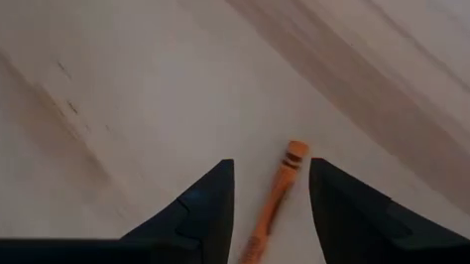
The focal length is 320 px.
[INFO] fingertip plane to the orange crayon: 51mm
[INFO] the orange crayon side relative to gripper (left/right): right
